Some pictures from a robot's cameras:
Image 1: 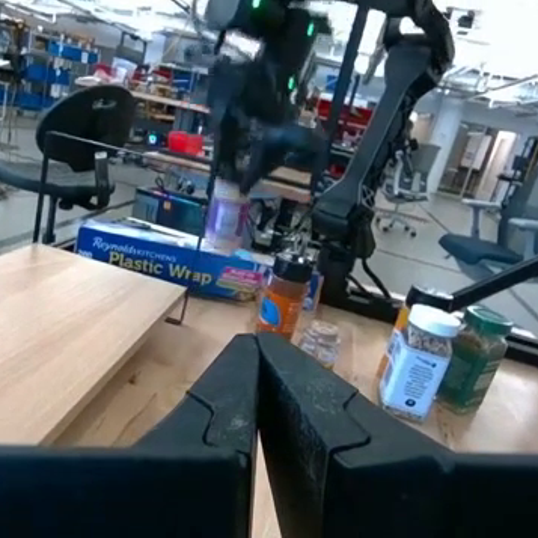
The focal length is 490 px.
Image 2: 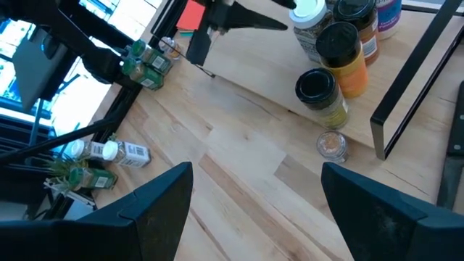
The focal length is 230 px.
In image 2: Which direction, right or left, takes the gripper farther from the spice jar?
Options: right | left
left
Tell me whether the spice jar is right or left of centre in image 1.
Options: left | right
right
